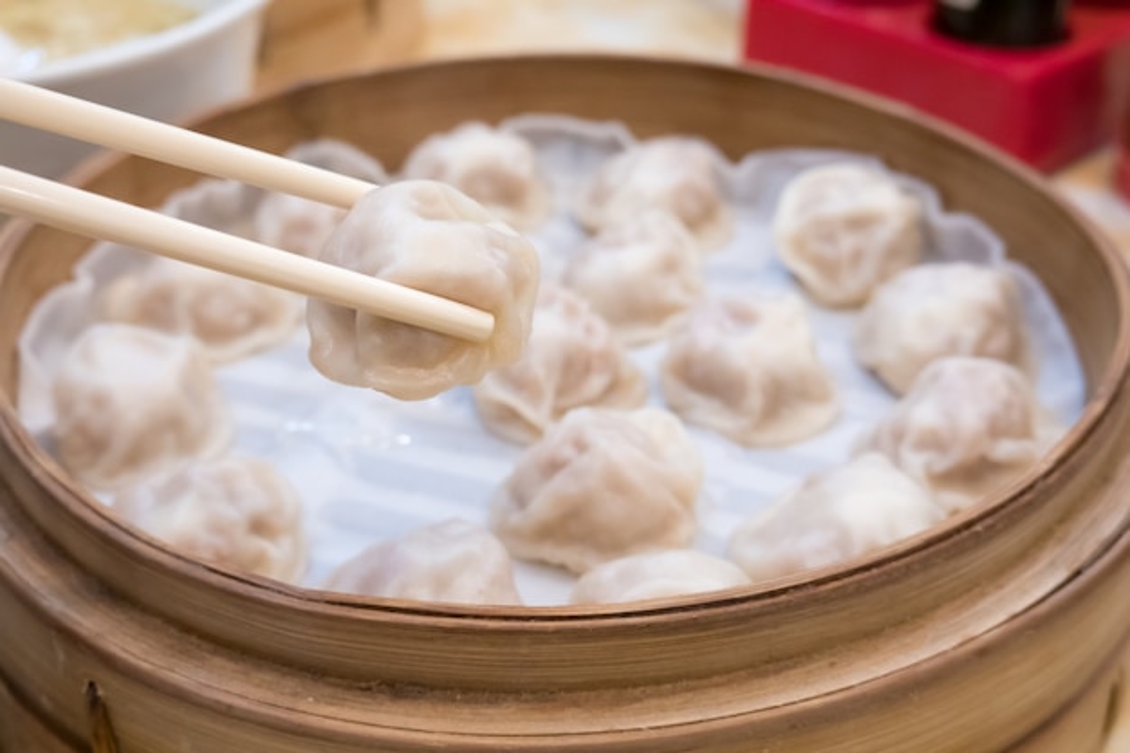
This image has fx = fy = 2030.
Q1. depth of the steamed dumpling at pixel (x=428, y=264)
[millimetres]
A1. 338

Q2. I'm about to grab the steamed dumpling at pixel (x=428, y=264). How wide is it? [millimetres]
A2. 39

